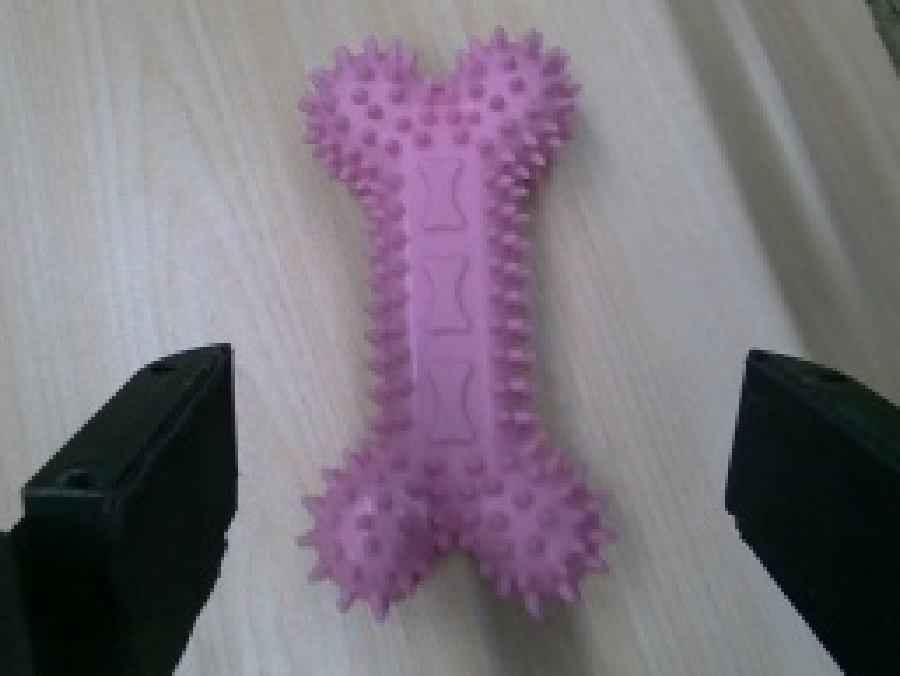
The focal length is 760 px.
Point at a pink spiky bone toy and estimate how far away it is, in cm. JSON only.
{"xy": [457, 478], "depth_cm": 13.9}
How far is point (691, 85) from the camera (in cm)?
18.0
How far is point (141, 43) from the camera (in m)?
0.20
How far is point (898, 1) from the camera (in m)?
0.17
